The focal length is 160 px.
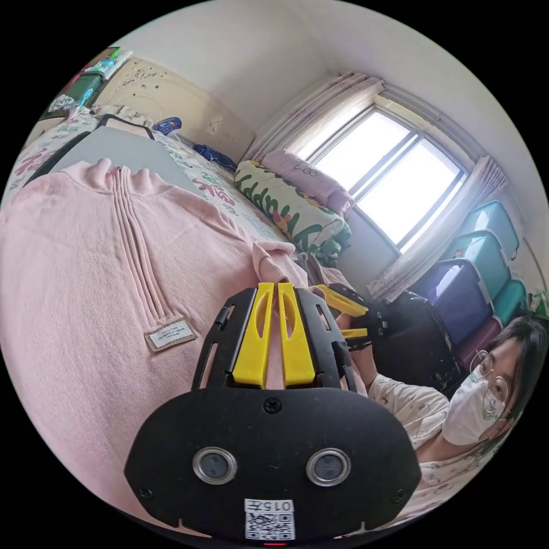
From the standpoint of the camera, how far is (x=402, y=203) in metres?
1.393

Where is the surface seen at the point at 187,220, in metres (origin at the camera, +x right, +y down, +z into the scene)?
(-0.197, -0.129, 0.306)

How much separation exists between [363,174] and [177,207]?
83.51 inches

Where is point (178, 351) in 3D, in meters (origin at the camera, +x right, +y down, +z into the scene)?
(-0.096, 0.070, 0.130)

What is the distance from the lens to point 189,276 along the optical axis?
0.704ft

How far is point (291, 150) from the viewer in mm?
1523

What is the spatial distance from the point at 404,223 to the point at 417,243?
51.4 cm

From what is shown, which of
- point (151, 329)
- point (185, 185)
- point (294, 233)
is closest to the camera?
point (151, 329)

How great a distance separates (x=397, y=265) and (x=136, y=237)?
5.198 ft

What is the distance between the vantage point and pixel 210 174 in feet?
2.858

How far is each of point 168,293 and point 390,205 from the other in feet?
7.025

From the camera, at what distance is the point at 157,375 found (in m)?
0.098

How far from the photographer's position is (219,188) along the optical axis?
70.9cm

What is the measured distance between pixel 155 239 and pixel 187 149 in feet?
5.163

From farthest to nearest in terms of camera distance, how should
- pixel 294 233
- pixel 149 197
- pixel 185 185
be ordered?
pixel 294 233 → pixel 185 185 → pixel 149 197

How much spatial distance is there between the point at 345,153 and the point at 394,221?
111.8cm

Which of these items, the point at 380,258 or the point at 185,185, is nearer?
the point at 185,185

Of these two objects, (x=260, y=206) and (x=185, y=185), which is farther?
(x=260, y=206)

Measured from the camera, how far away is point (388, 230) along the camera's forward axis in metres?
1.526

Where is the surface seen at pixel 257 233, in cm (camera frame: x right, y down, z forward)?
(-8.1, -18.7, 63.6)

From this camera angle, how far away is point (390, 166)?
1.355 m

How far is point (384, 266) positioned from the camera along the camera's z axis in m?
1.310

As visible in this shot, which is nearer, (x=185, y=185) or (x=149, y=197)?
(x=149, y=197)
